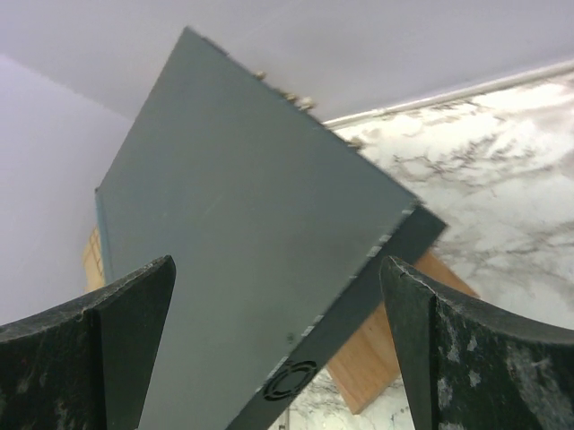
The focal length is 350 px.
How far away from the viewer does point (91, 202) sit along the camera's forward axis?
87.6 cm

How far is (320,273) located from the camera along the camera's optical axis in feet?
0.61

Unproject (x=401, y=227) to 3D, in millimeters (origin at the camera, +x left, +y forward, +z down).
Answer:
(-52, 164, 4)

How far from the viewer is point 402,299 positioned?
0.392ft

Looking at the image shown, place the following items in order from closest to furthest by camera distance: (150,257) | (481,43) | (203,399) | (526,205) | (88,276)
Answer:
(203,399) → (150,257) → (526,205) → (481,43) → (88,276)

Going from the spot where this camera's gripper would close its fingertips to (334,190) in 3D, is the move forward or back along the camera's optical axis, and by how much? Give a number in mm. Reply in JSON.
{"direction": "forward", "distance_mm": 47}

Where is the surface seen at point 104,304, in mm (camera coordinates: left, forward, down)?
(51, 95, 24)

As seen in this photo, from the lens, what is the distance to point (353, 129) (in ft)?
2.17

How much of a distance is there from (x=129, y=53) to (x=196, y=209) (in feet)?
1.76

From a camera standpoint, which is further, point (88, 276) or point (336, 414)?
point (88, 276)

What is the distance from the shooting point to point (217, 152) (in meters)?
0.30

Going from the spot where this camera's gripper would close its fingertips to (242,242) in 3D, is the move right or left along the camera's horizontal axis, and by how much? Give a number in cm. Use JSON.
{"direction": "left", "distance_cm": 2.7}

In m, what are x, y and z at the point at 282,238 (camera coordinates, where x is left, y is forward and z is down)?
(0.005, 0.216, 0.013)

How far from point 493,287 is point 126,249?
425 millimetres

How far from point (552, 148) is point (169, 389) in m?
0.48

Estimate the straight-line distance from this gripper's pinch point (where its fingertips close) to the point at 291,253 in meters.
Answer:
0.06

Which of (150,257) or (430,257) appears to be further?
(430,257)

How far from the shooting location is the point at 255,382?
0.652 ft

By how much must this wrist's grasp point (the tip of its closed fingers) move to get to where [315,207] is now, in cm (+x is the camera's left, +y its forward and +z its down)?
(-2.0, 5.4, -2.5)

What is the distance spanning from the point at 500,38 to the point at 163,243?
1.583 ft

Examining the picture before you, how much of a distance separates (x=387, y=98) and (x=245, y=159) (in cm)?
43.5

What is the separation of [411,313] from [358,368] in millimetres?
405

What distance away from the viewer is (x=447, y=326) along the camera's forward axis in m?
0.09

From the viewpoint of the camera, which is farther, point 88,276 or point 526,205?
point 88,276

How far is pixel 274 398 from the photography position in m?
0.21

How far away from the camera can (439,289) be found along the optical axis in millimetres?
101

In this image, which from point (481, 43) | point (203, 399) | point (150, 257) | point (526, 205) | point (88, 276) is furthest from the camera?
point (88, 276)
